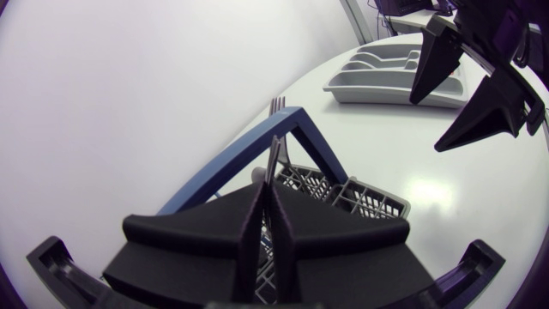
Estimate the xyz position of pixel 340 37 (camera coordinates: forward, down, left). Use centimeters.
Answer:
(96.6, -60.1, -43.6)

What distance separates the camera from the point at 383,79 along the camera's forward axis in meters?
0.400

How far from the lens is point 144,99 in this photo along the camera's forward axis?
20.11 inches

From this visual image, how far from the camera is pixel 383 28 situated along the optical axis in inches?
42.50

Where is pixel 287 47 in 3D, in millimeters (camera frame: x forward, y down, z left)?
(779, -404, -93)

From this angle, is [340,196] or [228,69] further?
[228,69]

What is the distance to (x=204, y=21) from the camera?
56.8 centimetres

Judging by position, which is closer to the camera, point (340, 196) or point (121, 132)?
point (340, 196)

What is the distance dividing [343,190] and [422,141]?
0.755ft

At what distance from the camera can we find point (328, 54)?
0.923 m

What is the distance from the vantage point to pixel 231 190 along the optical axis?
45.4 cm

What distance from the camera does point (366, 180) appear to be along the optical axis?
0.908 feet

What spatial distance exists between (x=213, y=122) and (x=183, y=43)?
29.5 cm

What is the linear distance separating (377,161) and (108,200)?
29.48 inches

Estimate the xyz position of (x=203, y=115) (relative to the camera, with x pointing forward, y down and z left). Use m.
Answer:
(0.629, -0.083, 0.211)

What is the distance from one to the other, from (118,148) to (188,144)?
0.240 meters

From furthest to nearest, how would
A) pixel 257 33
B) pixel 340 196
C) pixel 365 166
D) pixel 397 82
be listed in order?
1. pixel 257 33
2. pixel 397 82
3. pixel 365 166
4. pixel 340 196

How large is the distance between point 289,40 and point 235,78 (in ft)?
1.058

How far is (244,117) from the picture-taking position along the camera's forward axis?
71.4 centimetres

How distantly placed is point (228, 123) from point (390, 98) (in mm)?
522

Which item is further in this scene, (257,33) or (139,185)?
(257,33)

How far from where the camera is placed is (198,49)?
58.0cm

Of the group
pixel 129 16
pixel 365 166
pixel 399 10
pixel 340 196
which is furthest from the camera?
pixel 399 10
